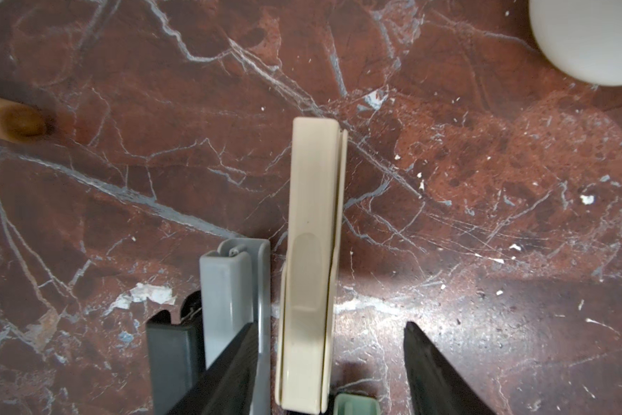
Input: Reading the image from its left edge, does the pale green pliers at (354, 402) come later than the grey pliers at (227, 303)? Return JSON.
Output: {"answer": "yes"}
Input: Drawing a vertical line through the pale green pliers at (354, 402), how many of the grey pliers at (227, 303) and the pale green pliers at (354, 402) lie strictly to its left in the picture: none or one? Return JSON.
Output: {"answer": "one"}
